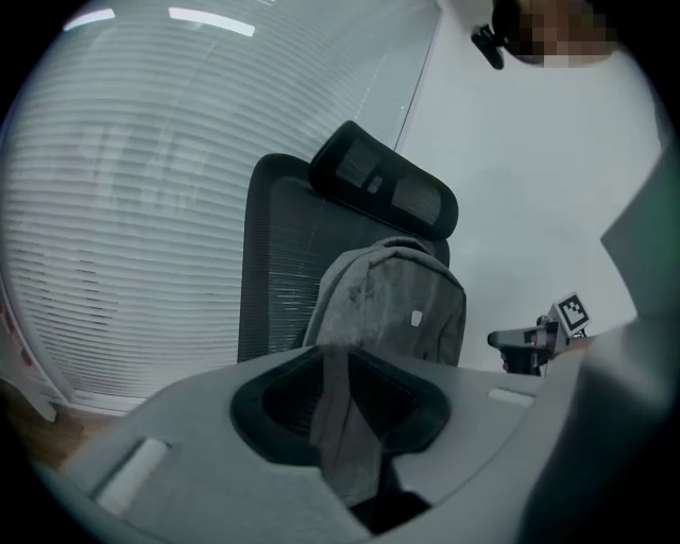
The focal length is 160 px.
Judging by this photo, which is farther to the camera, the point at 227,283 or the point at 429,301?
the point at 227,283

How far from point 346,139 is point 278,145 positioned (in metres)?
0.142

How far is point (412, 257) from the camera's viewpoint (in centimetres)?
21.7

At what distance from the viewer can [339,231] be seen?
0.295m

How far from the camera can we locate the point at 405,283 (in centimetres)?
21.4

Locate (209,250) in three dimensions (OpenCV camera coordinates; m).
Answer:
(-0.261, -0.041, 0.268)

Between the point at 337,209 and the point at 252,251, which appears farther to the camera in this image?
the point at 337,209

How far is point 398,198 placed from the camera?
1.091 ft

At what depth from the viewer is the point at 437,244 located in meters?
0.407

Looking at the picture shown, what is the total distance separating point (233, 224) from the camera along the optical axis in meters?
0.279

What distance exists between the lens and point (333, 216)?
0.286 m

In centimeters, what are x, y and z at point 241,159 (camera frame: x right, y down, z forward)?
(-18.6, -21.0, 23.9)

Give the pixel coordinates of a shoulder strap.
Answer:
(342, 425)

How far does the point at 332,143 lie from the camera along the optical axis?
226mm

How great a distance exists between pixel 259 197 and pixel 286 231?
6.9 centimetres

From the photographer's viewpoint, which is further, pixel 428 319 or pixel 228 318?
pixel 228 318

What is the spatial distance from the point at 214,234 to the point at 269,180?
0.514 feet

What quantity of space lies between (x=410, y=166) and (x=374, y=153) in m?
0.115
